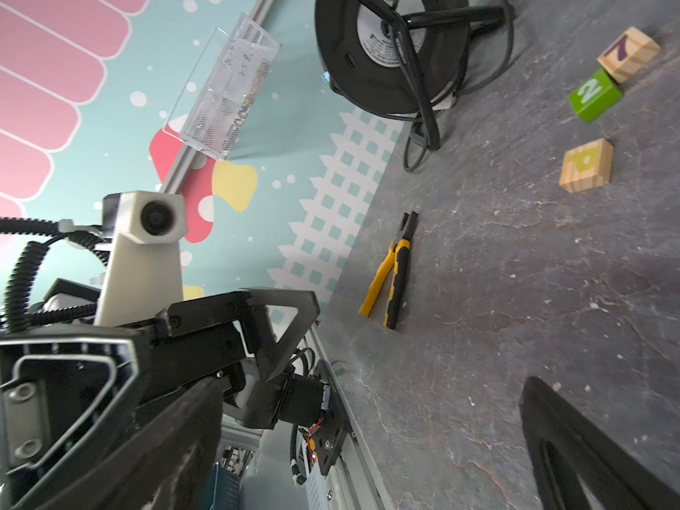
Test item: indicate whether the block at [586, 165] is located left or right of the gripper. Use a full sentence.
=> Compared with the jaws, the block at [586, 165] is off to the right.
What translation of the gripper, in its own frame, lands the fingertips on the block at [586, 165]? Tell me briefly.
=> Move 16.0 cm right, 2.5 cm up and 16.4 cm forward.
